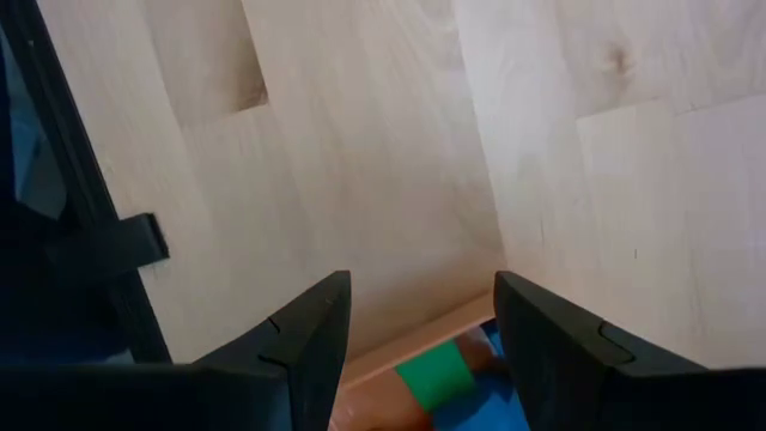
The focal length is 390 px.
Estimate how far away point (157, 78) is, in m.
0.186
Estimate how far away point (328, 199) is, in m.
0.196
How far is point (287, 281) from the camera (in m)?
0.203
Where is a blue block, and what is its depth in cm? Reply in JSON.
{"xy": [503, 405], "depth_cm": 17.1}
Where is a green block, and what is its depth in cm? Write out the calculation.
Location: (433, 374)
Opposite edges: (411, 390), (465, 361)
Size in the image = sqrt((465 - 411)^2 + (390 - 361)^2) = 61 px
Physical size: about 2.9 cm
Distance = focal length * physical size / size in the image = 390 * 2.9 / 61 = 18.5 cm
